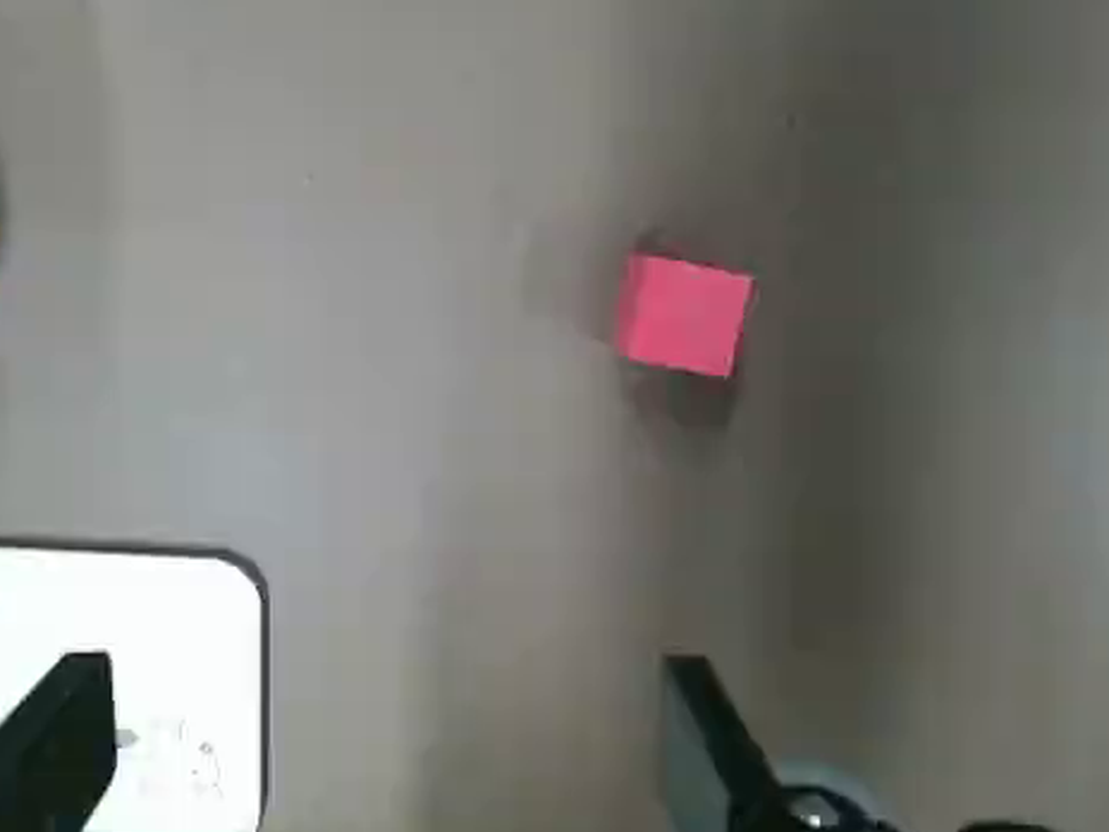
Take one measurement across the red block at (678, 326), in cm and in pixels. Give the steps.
Real span: about 5.9 cm
Edge pixels: (670, 366), (692, 266)
Span in pixels = sqrt((692 - 670)^2 + (366 - 266)^2) = 102 px
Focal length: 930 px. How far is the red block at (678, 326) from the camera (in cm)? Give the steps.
Distance from the camera = focal length * real span / span in pixels = 930 * 5.9 / 102 = 53.8 cm
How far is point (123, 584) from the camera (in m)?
0.627
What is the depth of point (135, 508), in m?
0.622
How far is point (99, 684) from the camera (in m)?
0.134
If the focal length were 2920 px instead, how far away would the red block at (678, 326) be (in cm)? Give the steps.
Distance from the camera = focal length * real span / span in pixels = 2920 * 5.9 / 102 = 168.9 cm
